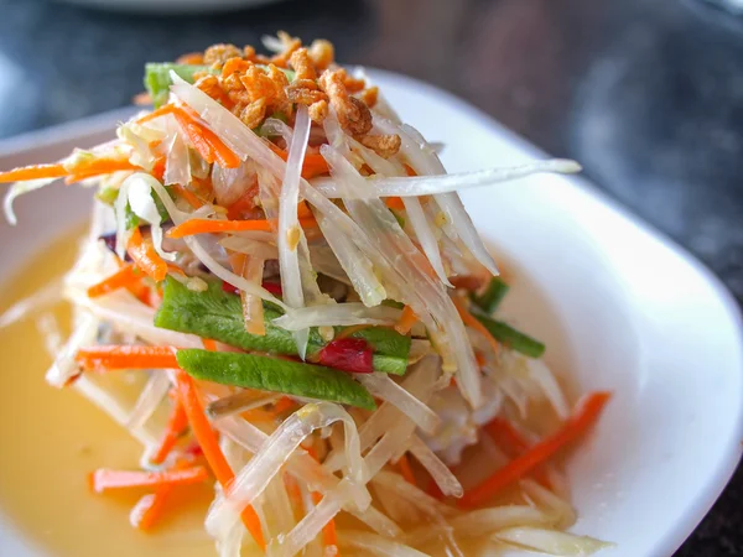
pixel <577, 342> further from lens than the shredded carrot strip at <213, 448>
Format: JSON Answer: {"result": true}
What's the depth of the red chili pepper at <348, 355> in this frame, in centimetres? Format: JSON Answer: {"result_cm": 21.9}
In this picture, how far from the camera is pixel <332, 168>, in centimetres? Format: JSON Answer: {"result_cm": 21.2}
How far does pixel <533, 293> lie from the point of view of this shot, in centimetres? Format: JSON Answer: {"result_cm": 29.7}
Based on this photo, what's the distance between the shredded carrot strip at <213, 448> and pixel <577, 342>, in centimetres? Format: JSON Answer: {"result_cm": 10.2}
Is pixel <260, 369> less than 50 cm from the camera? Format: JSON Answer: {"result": true}
